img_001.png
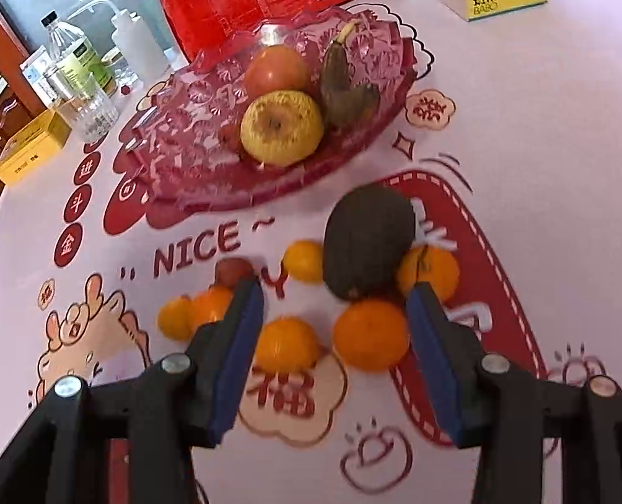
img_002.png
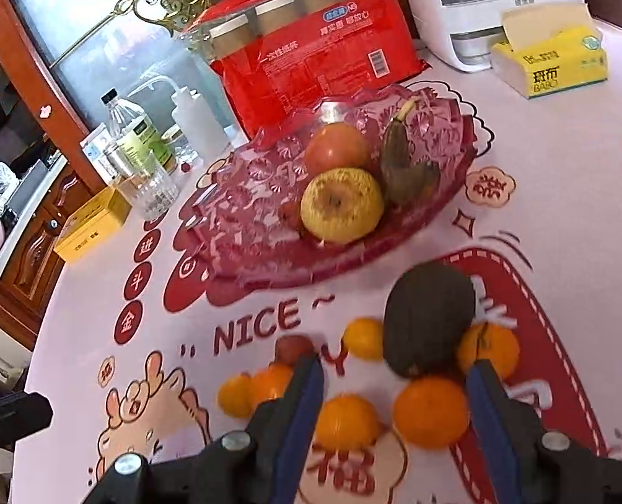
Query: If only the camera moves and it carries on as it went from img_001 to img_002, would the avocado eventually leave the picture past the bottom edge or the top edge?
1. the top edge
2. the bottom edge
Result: 2
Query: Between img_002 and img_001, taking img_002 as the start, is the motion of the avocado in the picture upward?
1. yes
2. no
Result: 1
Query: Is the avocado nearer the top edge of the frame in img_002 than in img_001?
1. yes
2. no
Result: 2
